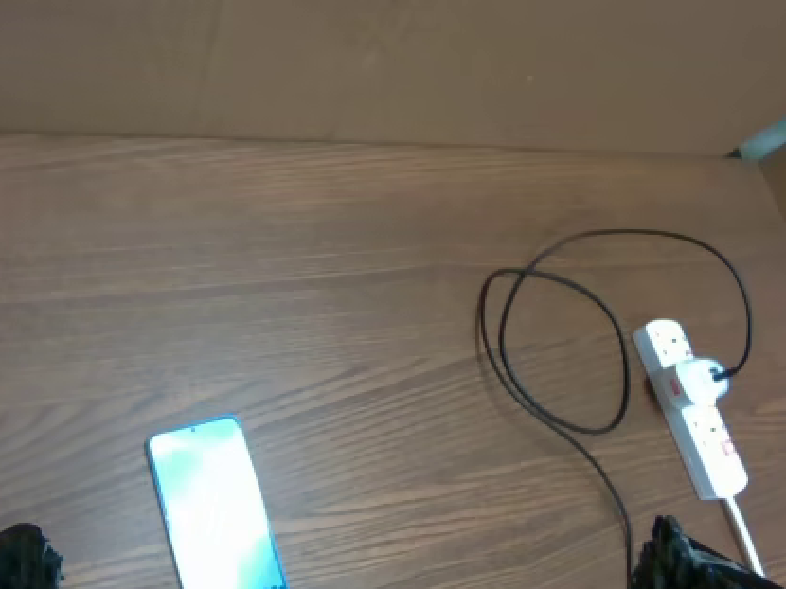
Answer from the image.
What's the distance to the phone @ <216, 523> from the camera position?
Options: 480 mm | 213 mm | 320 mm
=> 480 mm
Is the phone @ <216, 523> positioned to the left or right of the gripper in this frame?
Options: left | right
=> left
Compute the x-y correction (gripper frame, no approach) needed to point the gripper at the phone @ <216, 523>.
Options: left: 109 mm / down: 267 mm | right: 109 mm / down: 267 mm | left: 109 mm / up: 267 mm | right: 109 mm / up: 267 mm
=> left: 109 mm / down: 267 mm
